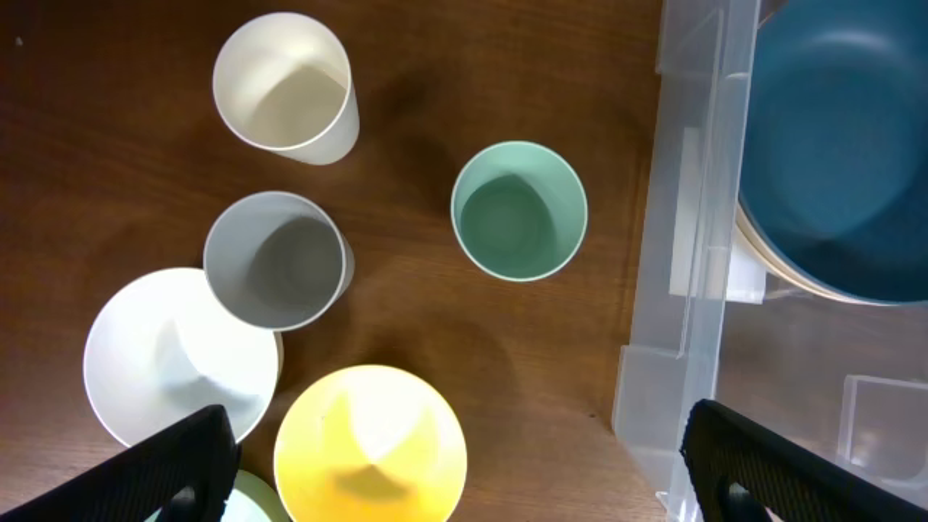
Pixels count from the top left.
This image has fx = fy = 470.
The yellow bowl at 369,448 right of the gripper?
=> No
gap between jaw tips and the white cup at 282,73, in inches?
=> Close to 11.5 in.
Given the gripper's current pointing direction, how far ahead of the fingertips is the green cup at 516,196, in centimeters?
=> 25.2 cm along the approach axis.
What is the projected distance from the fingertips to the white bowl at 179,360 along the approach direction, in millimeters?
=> Close to 196 mm.
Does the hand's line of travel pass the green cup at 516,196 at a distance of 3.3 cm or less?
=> No
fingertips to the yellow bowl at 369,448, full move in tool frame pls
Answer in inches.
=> Move 2.7 in left, 7.7 in down and 6.8 in forward.
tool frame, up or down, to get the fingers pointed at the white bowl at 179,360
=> For pointing at the white bowl at 179,360, the required vertical shift in the gripper's frame is down.
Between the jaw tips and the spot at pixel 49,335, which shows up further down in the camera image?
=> The jaw tips are further down in the camera image.
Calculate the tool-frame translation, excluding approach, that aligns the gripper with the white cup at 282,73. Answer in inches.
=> The sideways and vertical offset from the gripper's axis to the white cup at 282,73 is 4.7 in left and 1.9 in up.
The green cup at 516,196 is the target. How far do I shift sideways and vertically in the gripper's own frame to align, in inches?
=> Aligning the claw with the green cup at 516,196 in gripper coordinates takes 1.5 in right and 1.3 in down.
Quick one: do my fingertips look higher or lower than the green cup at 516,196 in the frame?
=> The fingertips are lower in the frame.
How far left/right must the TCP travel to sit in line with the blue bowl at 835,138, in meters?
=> For the blue bowl at 835,138: 0.259 m right.
